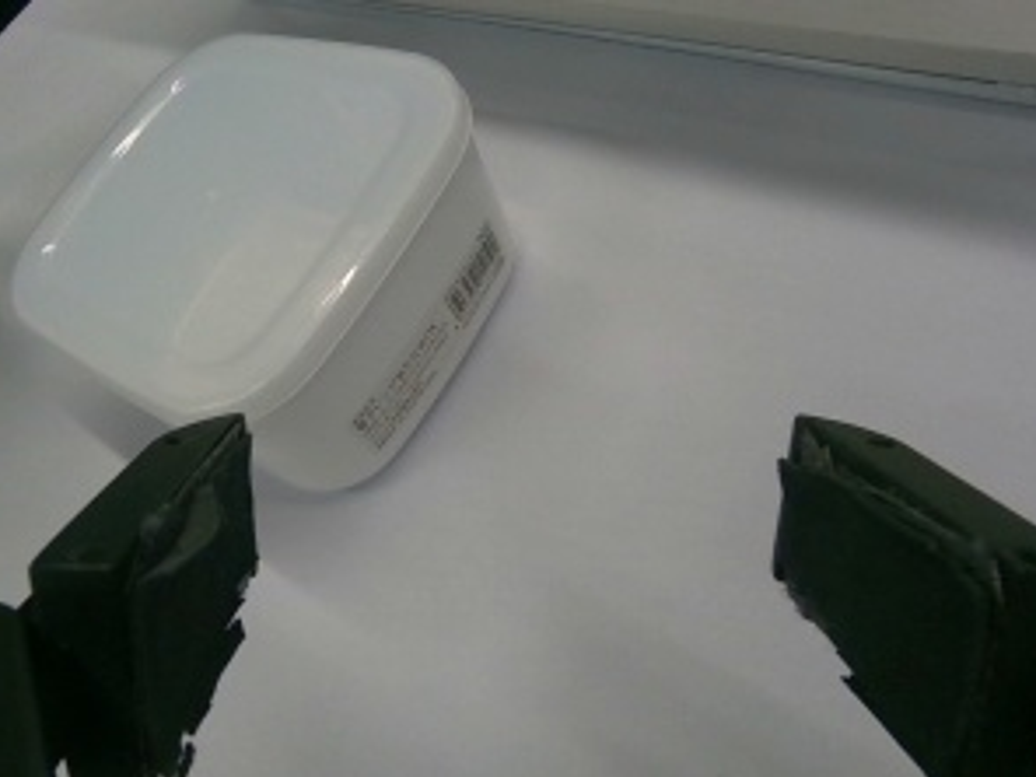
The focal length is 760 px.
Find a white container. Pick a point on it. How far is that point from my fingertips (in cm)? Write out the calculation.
Where the fingertips would meet: pixel (510, 463), depth: about 11.2 cm
White container: pixel (267, 257), depth: about 18.5 cm
Ahead = object depth - fingertip depth = 18.5 - 11.2 = 7.3 cm
Right of the fingertips: about -5.3 cm
Down from the fingertips: about -4.6 cm
Distance = sqrt(ahead^2 + right^2 + down^2) = sqrt(7.3^2 + (-5.3)^2 + (-4.6)^2) = 10.1 cm
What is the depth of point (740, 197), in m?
0.220
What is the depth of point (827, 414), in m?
0.184
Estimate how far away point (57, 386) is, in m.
0.295
